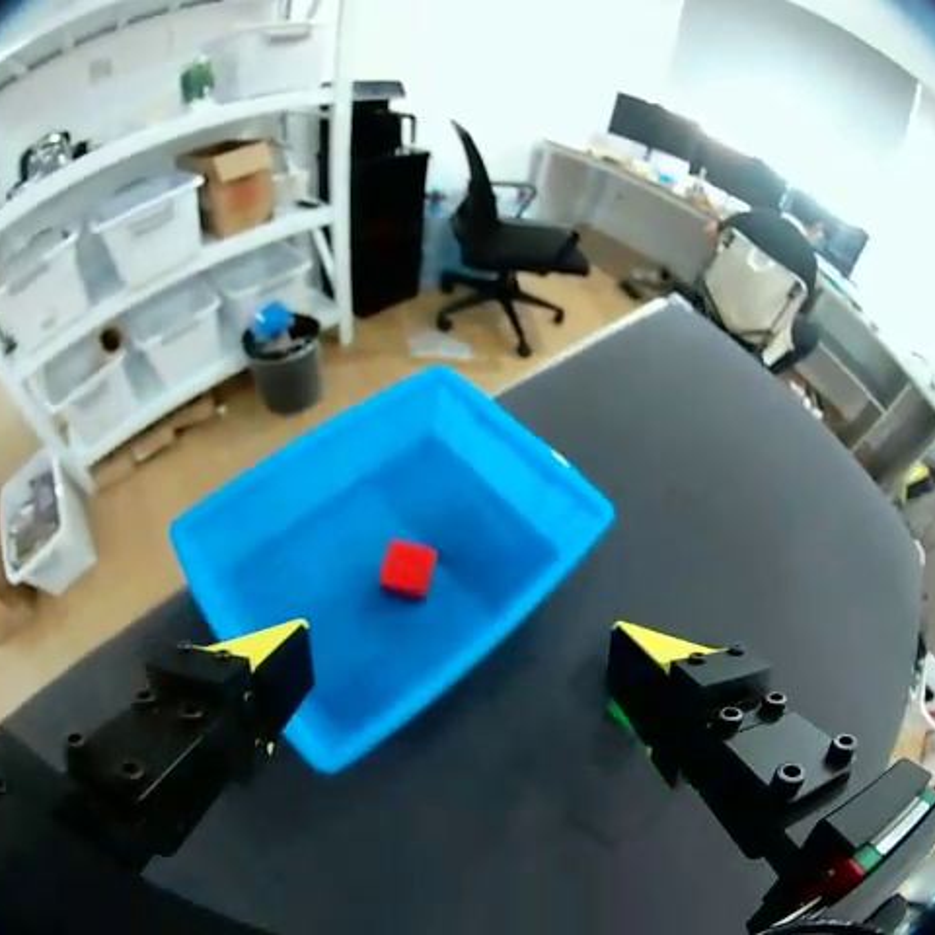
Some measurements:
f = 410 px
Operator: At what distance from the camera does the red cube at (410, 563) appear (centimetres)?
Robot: It's 25.3 centimetres away.
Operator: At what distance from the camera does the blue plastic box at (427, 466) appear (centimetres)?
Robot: It's 33.2 centimetres away.
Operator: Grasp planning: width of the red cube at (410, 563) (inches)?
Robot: Maybe 1.2 inches.
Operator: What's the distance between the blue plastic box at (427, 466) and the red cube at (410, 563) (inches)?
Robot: Estimated: 4.0 inches.
